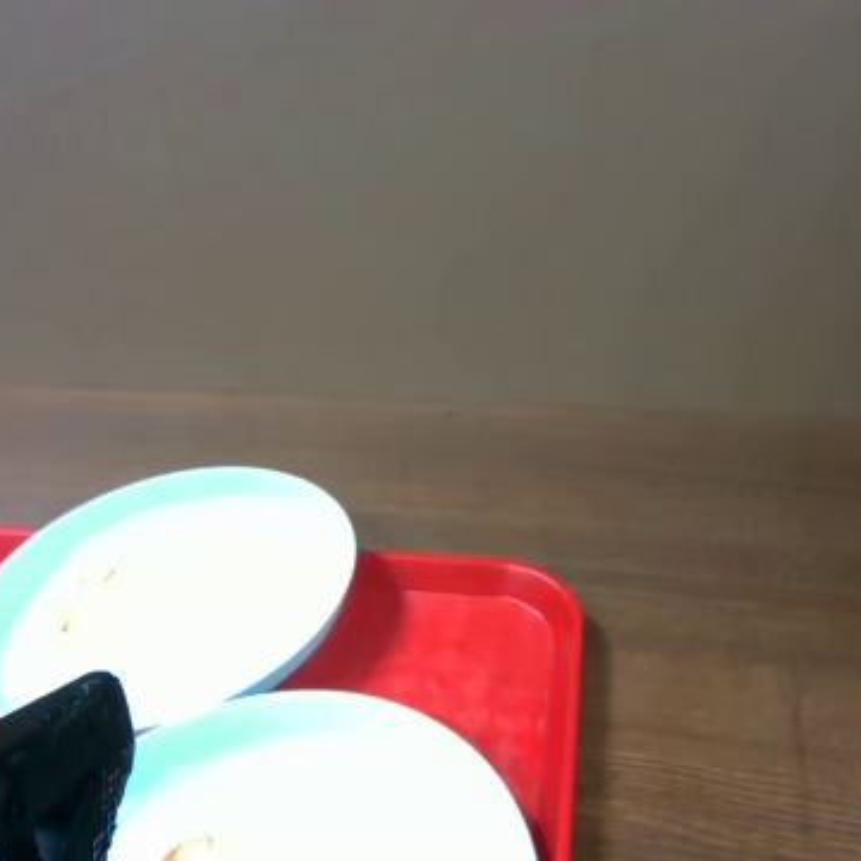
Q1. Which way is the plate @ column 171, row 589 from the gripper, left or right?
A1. Left

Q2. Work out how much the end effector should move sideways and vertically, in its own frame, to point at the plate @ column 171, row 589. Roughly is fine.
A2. Left by 0.17 meters, down by 0.17 meters

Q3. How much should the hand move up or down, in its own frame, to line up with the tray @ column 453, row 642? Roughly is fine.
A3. Down by 0.18 meters

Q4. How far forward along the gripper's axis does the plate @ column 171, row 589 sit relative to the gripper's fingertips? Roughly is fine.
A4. 0.26 meters

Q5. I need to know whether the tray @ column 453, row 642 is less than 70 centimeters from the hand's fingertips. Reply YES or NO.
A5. YES

